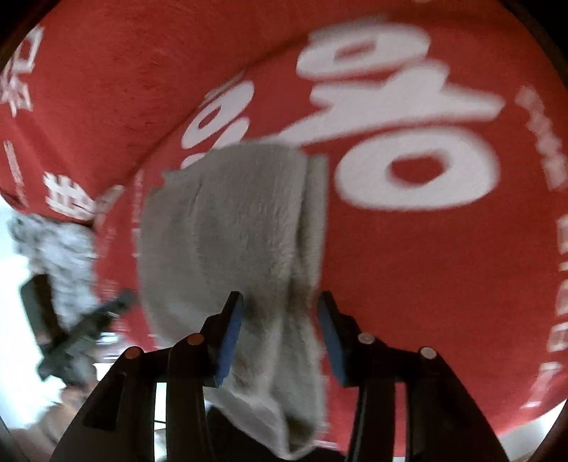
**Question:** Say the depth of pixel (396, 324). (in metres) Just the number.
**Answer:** 0.136

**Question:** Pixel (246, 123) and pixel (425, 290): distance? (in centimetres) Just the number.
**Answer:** 23.4

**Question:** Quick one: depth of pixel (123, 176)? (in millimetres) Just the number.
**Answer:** 410

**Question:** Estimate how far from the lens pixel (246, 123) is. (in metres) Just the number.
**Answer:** 0.216

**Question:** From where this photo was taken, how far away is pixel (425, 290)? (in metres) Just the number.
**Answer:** 0.126

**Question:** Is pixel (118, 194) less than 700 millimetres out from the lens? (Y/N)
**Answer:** Y.

